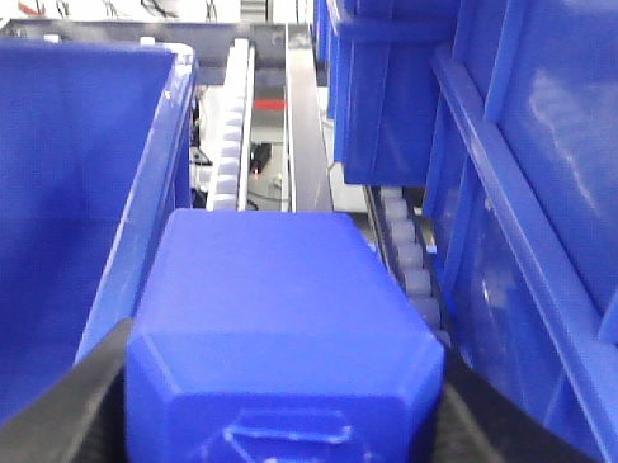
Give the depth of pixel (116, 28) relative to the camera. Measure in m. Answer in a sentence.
From where the picture was taken, pixel (116, 28) is about 0.976 meters away.
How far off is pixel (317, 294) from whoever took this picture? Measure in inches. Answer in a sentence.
The distance between the lens and pixel (317, 294) is 4.2 inches.
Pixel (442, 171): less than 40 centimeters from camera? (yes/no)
no
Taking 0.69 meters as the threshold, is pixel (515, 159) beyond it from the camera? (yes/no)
no
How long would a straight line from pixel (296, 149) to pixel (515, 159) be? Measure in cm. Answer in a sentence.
The distance from pixel (296, 149) to pixel (515, 159) is 31.3 centimeters.
